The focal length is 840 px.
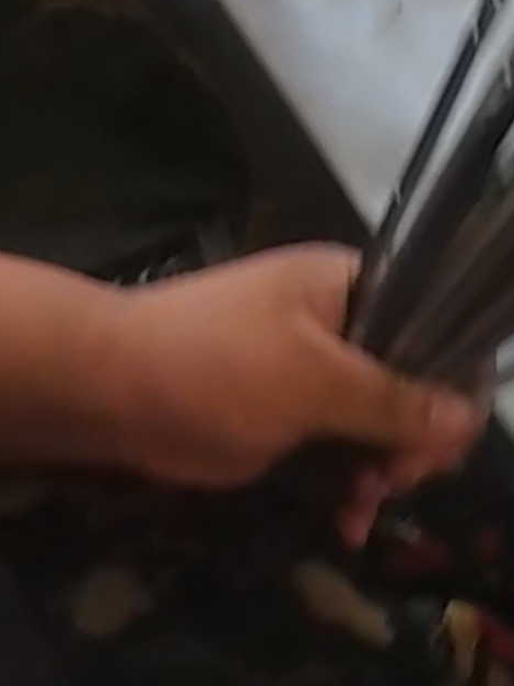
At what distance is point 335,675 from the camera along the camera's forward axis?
0.281 meters

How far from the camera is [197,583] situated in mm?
282

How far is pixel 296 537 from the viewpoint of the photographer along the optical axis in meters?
0.324

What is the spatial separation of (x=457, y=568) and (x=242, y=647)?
0.453 feet

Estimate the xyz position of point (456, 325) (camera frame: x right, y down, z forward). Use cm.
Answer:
(5.9, -0.5, 24.5)

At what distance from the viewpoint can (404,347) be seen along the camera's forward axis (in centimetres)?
25.3

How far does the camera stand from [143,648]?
0.258 metres

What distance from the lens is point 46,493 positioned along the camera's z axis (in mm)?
294

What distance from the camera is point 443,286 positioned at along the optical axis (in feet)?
0.787

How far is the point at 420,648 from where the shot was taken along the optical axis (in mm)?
319

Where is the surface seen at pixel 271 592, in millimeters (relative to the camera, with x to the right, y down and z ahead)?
(6, 88, 297)

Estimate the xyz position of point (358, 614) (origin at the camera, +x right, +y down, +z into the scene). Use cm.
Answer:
(3.8, 10.2, 31.1)

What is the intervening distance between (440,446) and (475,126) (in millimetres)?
95

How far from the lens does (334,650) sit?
0.290 metres

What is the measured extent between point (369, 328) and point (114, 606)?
11.6cm

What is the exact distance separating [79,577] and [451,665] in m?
0.157
